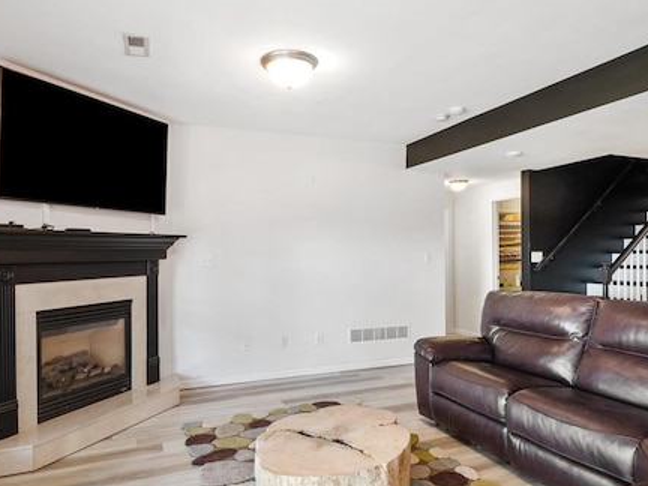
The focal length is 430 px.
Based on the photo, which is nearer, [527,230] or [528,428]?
[528,428]

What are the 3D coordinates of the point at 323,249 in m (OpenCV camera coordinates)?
(-0.01, 0.09, 4.82)

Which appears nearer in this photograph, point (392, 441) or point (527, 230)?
point (392, 441)

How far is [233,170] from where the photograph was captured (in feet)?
14.6

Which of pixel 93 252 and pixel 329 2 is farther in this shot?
pixel 93 252

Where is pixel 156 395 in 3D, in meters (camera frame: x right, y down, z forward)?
(-1.38, 1.26, 3.47)

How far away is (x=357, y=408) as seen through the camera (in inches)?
101

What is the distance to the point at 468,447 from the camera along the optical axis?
9.22 ft

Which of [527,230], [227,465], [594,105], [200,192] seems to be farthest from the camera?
[527,230]

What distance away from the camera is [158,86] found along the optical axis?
333 cm

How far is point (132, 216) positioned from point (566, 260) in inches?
209

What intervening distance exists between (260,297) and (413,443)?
2.22 metres

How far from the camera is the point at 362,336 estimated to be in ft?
16.2

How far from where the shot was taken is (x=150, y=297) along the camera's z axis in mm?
3806

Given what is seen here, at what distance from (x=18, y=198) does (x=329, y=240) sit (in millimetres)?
2912

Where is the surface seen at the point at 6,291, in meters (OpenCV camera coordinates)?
(-1.99, 0.31, 2.65)

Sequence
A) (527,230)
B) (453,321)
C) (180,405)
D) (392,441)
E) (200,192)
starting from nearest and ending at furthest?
(392,441) → (180,405) → (200,192) → (527,230) → (453,321)

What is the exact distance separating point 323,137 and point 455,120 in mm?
1398

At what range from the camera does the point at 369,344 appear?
4982mm

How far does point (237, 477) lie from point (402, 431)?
39.0 inches

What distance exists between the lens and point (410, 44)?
8.97ft

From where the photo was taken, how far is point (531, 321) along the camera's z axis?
3.07 meters

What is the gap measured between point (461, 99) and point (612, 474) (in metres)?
2.87
